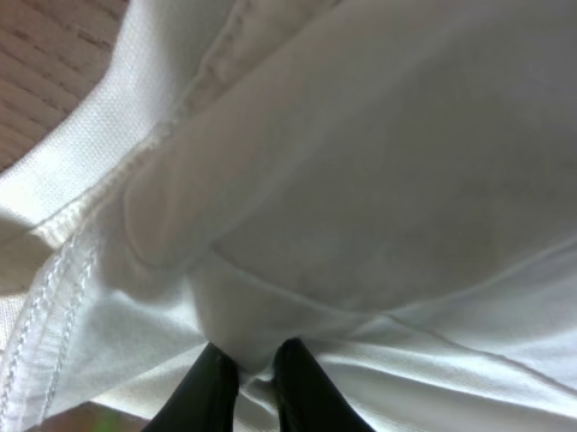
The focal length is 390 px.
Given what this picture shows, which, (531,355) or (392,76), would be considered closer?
(392,76)

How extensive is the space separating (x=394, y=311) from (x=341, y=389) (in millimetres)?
33

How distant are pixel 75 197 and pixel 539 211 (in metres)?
0.080

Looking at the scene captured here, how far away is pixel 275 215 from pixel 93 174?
3.4 centimetres

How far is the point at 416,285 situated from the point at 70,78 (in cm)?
6.9

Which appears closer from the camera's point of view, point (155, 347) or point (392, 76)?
point (392, 76)

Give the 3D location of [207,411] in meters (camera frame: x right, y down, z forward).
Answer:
(-0.013, 0.031, 0.061)

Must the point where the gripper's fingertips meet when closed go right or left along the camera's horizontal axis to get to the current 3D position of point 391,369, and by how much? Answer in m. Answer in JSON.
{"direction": "right", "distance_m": 0.032}

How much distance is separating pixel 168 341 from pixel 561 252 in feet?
0.260

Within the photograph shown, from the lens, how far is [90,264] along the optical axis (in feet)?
0.258

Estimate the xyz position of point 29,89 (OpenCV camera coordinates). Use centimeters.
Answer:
(-4.2, -2.1, 6.0)

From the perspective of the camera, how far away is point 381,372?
9.2cm

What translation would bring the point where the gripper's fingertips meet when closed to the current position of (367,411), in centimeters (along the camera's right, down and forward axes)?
(2.9, 1.7, 0.9)

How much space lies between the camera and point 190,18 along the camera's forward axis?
0.172 ft

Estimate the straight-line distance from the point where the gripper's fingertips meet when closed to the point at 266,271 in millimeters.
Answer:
31

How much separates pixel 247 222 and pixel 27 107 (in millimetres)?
42

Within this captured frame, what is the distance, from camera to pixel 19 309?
91mm

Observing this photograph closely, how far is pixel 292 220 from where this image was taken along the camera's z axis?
0.068m

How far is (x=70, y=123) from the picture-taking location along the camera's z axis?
0.206 feet

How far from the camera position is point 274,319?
3.17 inches

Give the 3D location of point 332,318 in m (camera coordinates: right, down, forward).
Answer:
(0.009, 0.021, 0.081)

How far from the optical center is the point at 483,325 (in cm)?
7.9

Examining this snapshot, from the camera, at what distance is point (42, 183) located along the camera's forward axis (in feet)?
0.231
